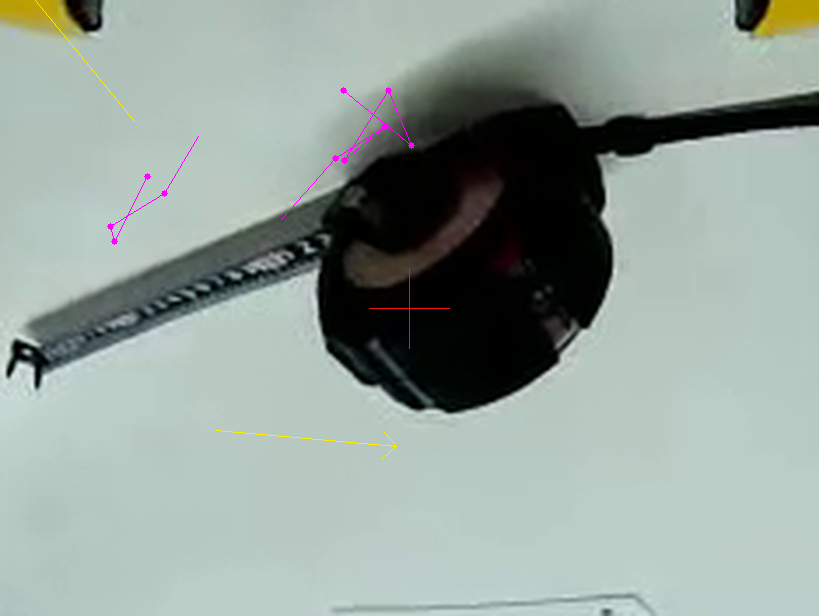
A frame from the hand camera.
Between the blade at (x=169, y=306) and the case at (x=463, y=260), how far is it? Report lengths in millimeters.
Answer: 189 millimeters.
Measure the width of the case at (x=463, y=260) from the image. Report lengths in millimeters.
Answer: 85 millimeters.
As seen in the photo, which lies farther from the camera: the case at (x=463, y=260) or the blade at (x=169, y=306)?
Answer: The blade.
